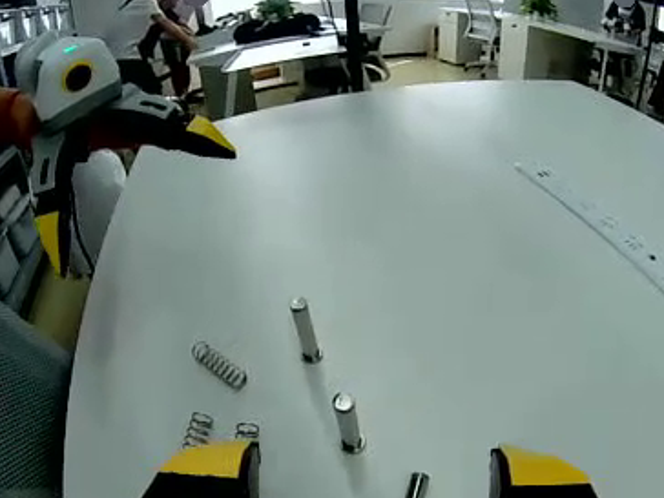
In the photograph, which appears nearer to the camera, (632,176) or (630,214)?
(630,214)

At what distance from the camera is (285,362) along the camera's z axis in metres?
0.288

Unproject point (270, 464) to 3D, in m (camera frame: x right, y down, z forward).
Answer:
(-0.042, 0.139, 0.223)

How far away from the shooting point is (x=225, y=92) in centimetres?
236.6

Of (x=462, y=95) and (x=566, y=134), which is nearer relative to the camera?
(x=566, y=134)

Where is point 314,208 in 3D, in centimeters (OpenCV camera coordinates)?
(-2.0, -4.7, 45.4)

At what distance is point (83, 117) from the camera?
0.267 metres

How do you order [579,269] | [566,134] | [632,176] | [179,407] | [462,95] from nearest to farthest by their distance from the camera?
[179,407] → [579,269] → [632,176] → [566,134] → [462,95]

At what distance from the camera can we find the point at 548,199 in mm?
432

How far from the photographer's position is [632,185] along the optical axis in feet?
1.495

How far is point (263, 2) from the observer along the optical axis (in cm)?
265.4

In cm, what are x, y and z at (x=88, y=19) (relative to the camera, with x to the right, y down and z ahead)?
(-275.9, -256.7, 312.4)

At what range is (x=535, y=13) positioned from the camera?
324.6 centimetres

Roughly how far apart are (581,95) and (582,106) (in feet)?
0.396

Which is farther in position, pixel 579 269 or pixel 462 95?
pixel 462 95

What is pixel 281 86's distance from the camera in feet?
12.065

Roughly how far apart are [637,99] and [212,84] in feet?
13.034

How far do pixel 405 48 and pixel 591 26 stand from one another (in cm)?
328.9

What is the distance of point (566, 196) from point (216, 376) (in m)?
0.458

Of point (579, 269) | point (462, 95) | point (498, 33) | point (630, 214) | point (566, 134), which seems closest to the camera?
point (579, 269)

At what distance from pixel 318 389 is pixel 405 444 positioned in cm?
7.5

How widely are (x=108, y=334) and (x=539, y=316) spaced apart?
1.299 feet

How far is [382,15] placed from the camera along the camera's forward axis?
2329 millimetres
